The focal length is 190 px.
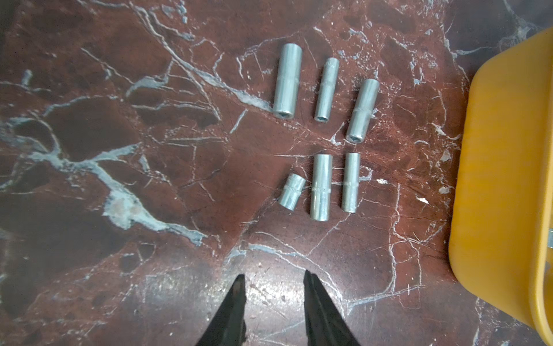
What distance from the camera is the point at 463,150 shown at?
0.19 metres

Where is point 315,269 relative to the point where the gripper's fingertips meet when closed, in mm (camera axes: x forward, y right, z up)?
(64, 33, -25)

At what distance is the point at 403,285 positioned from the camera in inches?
7.06

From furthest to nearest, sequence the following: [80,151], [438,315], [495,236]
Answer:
[438,315] > [495,236] > [80,151]

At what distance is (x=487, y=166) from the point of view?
0.539 feet

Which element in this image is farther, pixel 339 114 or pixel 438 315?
pixel 438 315

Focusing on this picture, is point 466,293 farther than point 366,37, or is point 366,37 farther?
point 466,293

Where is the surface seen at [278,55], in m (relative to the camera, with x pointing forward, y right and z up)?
(0.154, 0.002, 0.087)

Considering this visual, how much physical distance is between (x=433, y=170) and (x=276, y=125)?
16.1 cm

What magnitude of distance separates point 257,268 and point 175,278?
0.06m

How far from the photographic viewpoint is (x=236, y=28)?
146 mm

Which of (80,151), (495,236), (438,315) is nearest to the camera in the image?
(80,151)

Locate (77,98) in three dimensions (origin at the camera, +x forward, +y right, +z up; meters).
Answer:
(0.123, -0.126, 0.044)

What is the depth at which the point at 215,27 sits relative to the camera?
14.3 centimetres

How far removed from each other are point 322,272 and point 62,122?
20.7cm

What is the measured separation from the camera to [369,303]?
17.1cm

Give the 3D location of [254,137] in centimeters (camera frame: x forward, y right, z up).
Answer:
(14.9, -1.6, 2.5)

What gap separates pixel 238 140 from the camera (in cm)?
14.6

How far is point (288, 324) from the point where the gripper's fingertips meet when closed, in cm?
8.5

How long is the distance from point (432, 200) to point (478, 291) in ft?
0.24

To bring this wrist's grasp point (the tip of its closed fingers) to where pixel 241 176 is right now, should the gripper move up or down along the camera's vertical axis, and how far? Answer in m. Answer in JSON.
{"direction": "up", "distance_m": 0.048}

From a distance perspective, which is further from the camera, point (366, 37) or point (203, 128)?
point (366, 37)

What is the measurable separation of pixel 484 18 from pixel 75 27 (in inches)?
14.49

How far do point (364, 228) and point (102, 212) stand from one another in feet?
0.65

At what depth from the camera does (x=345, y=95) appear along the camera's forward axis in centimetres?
16.7

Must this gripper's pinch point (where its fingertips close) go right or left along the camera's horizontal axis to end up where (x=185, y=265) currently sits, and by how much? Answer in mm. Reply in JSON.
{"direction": "left", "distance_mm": 64}

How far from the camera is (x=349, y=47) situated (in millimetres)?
169
